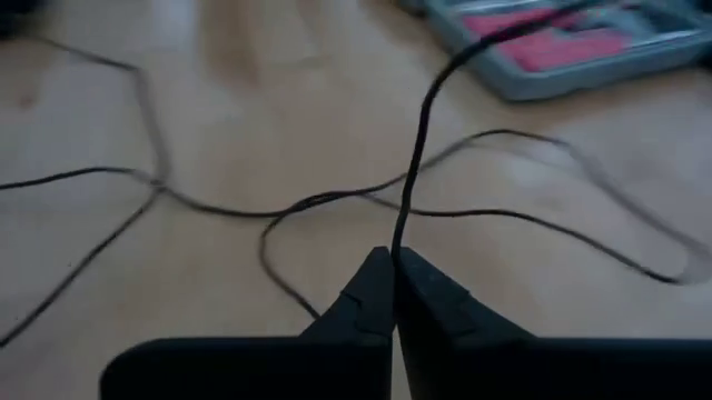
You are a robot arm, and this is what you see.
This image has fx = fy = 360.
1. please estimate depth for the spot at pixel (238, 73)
Approximately 24.3 centimeters.
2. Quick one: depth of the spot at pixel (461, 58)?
Approximately 24.6 centimeters.
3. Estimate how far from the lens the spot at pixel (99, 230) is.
Approximately 16.2 centimeters.
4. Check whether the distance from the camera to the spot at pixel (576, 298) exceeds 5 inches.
Yes.
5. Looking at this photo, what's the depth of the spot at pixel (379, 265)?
Approximately 9.1 centimeters.
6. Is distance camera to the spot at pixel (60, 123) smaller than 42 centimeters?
Yes.
